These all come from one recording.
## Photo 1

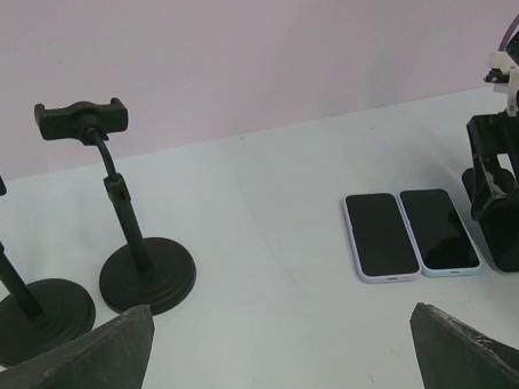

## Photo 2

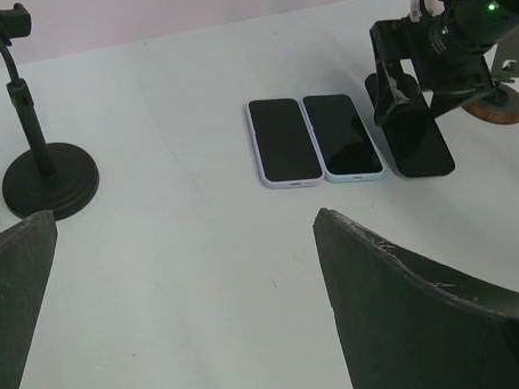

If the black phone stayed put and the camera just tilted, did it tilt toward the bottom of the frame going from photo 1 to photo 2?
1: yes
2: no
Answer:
1
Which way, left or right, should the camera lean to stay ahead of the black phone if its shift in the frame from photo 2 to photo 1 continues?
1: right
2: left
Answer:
1
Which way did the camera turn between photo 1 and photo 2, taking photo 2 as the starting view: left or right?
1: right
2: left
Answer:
2
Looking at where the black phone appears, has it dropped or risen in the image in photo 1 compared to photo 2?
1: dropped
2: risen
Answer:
1
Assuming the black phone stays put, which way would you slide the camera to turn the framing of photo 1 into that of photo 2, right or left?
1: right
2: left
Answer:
1
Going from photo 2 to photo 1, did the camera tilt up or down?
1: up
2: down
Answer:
1
